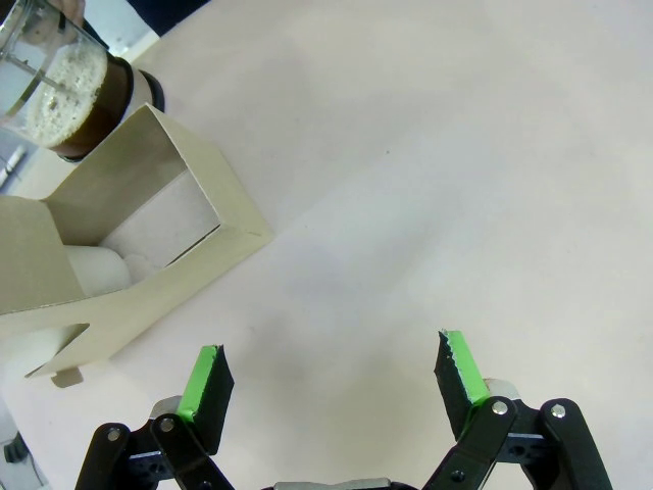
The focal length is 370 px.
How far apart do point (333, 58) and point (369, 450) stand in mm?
285

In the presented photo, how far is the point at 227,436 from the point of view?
24.3cm

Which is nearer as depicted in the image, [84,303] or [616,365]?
[84,303]

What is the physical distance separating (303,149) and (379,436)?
0.672ft

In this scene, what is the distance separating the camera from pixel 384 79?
24.6 cm

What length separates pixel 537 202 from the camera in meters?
0.23

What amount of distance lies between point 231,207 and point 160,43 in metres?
0.21

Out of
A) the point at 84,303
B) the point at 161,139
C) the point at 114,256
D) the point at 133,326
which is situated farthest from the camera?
the point at 114,256

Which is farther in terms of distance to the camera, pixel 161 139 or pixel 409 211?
pixel 409 211

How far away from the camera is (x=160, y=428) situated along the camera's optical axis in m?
0.09

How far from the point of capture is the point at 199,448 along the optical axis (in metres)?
0.08

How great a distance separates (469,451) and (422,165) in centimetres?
19.6

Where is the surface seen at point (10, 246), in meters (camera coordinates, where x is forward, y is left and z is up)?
(0.127, 0.147, 0.002)

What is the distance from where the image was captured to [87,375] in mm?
263

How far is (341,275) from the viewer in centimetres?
24.1

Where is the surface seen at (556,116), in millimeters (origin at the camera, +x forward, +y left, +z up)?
(227, -172, 100)

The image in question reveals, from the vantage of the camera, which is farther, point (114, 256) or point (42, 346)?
point (114, 256)

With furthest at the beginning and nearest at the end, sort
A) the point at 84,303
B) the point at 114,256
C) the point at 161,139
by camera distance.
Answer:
the point at 114,256
the point at 161,139
the point at 84,303

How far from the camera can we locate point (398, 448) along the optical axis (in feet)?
0.74

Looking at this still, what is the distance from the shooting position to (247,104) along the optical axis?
0.26 metres

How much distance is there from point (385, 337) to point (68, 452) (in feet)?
1.08

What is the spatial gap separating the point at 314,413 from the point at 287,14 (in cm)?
30.8

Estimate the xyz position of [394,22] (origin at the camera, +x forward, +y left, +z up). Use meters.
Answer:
(0.249, -0.053, 0.178)
